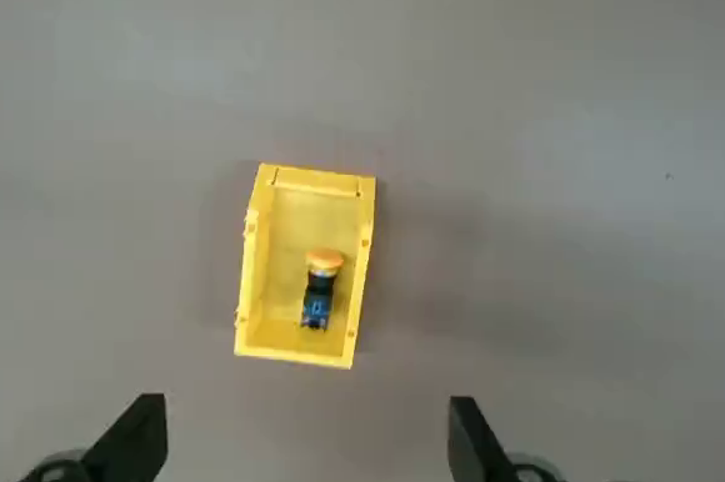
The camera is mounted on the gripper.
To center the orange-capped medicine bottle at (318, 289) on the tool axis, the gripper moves 0.015 meters to the left and 0.035 meters down.
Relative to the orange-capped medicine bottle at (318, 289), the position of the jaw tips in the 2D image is lower.
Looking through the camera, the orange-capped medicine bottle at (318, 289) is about 0.495 meters away.
